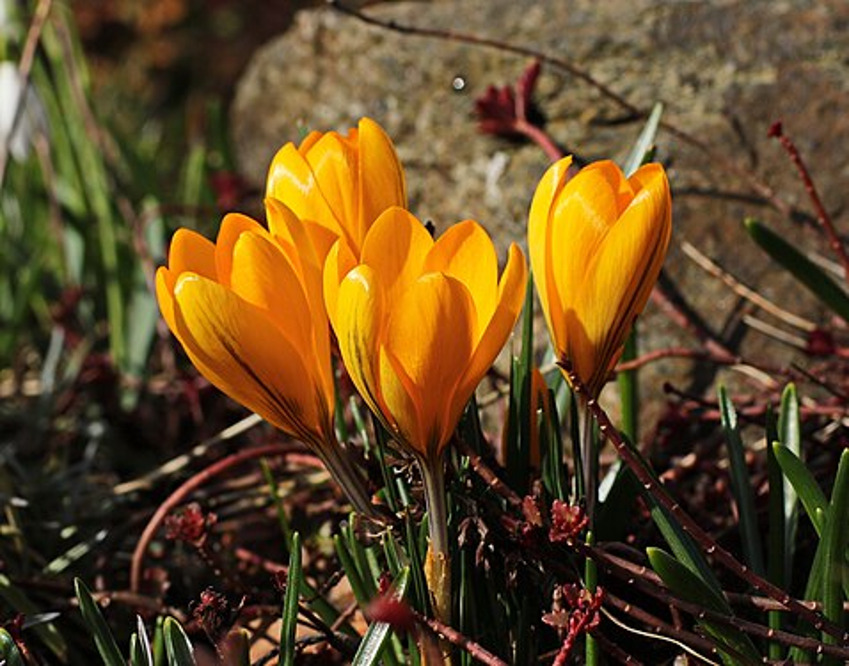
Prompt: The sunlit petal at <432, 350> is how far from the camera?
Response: 0.334m

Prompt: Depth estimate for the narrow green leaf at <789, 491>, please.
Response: 0.420m

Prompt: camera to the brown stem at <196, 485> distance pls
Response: 0.462m

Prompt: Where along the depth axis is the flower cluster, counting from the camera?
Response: 0.330m

